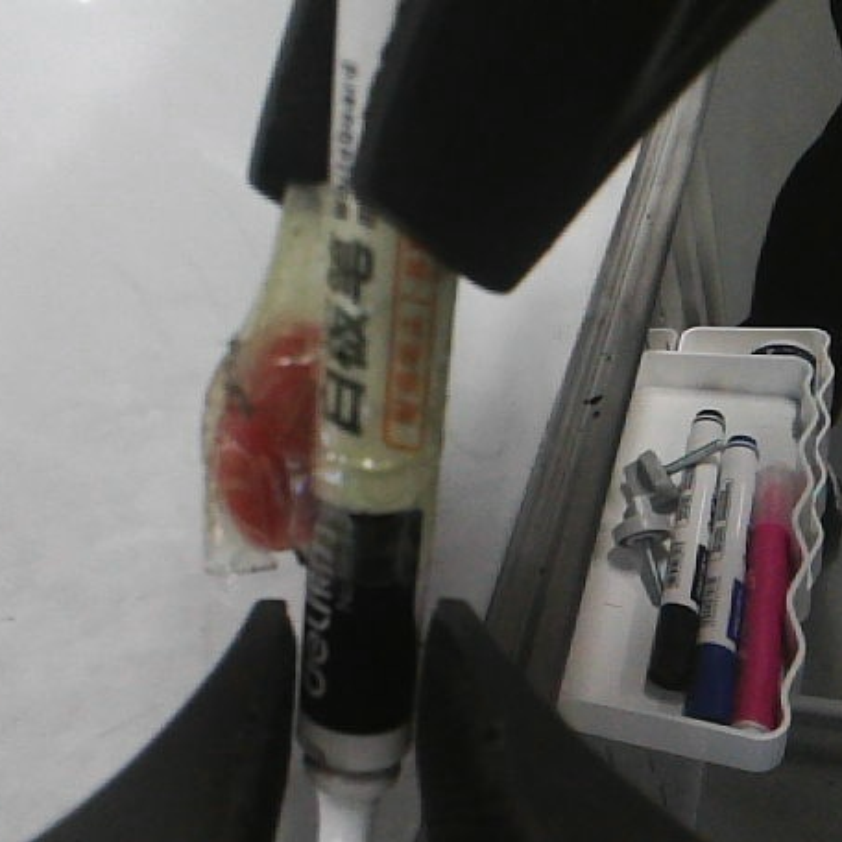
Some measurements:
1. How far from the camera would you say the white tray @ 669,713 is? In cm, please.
35.8 cm
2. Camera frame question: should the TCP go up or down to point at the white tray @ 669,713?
down
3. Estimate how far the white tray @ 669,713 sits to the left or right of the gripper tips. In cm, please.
12.5 cm to the right
